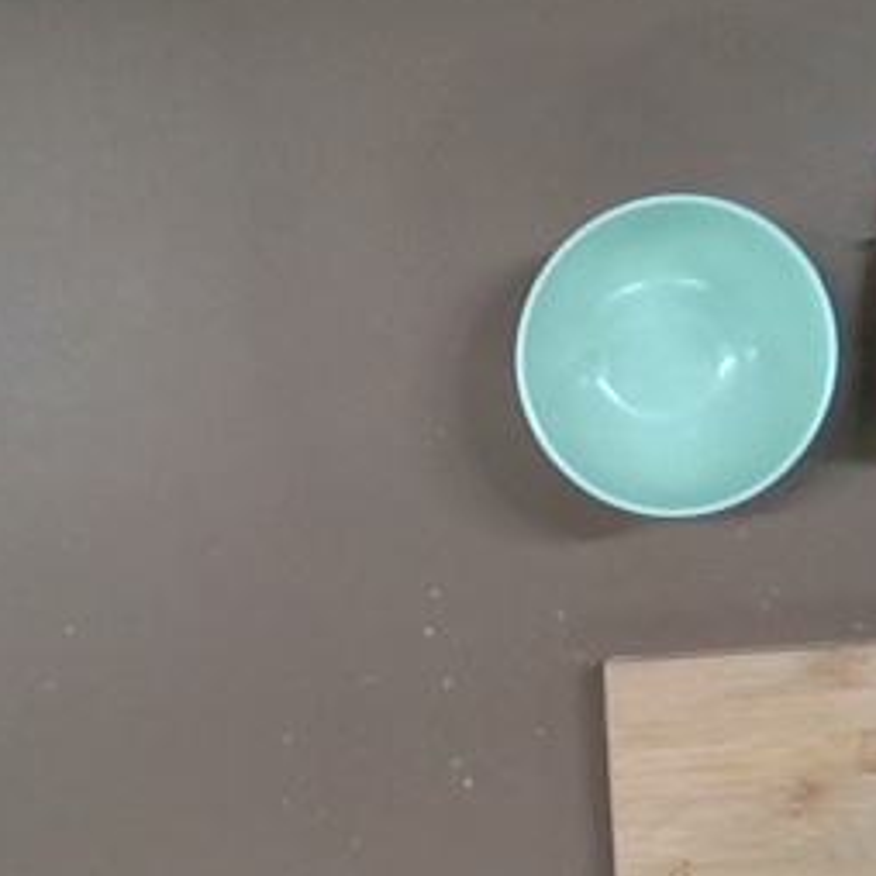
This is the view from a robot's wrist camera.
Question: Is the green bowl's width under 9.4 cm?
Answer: No.

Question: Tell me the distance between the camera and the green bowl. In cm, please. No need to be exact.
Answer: 54 cm.

